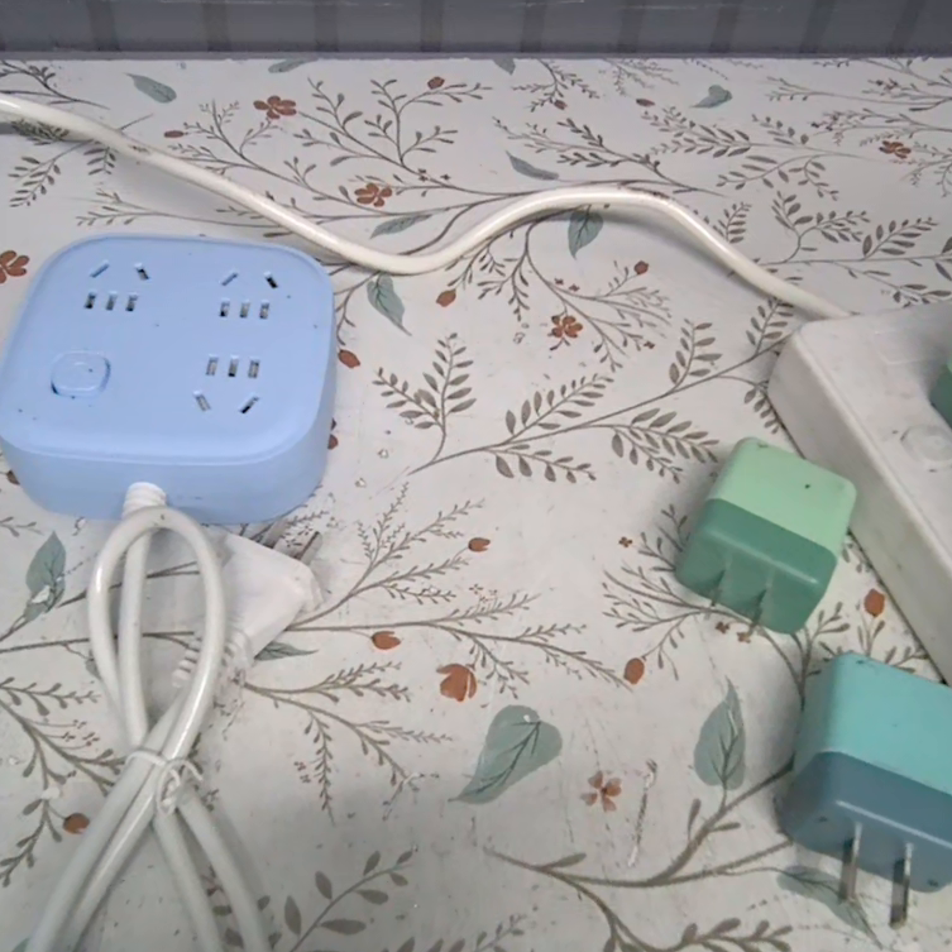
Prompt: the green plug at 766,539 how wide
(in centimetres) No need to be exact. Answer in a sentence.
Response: Edge to edge, the green plug at 766,539 spans 4 cm.

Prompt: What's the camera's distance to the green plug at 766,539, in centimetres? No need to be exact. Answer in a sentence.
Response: The distance from the camera to the green plug at 766,539 is 25 cm.

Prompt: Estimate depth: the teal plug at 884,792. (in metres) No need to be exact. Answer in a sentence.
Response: The depth of the teal plug at 884,792 is 0.21 m.

